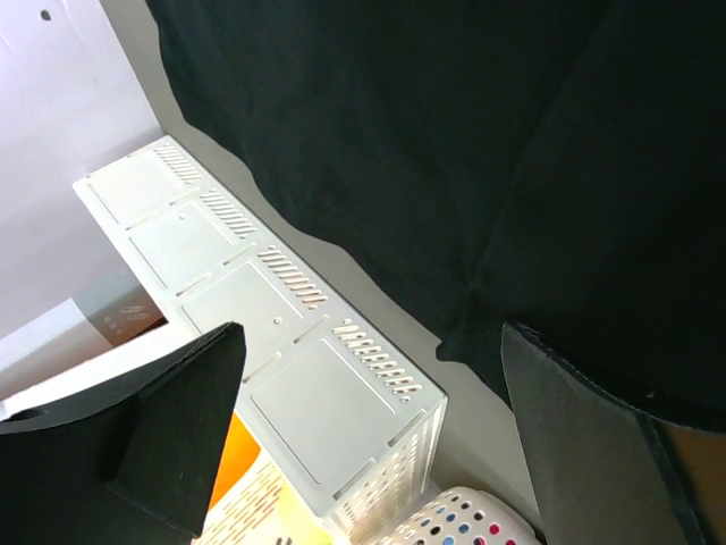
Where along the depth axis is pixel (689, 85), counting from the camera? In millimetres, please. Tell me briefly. Pixel (689, 85) has a depth from the camera of 68mm.
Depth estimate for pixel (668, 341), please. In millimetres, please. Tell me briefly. The picture puts pixel (668, 341) at a depth of 99mm.
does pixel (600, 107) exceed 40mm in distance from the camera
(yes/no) Yes
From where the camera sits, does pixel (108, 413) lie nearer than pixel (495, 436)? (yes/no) Yes
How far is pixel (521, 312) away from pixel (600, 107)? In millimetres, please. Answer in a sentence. The actual distance between pixel (521, 312) and pixel (600, 107) is close to 68mm.
